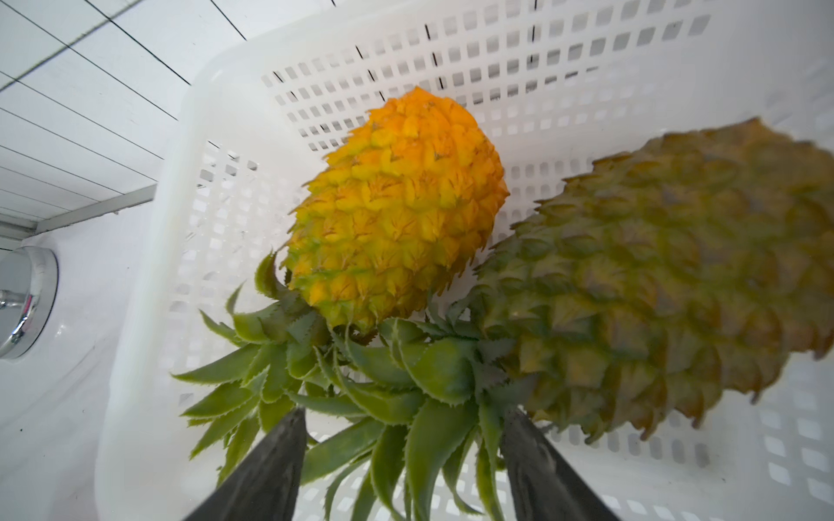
If a text caption were centered exactly between the greenish pineapple at (655, 279) and the orange pineapple at (397, 202), on which side of the caption would the greenish pineapple at (655, 279) be: right or left? -> Right.
If I poke the right side of the orange pineapple at (397, 202), as seen in the image, does it move closer to the greenish pineapple at (655, 279)? -> No.
At a constant speed, which of the orange pineapple at (397, 202) or the greenish pineapple at (655, 279) would the camera reach later if heading straight for it? -> The orange pineapple.
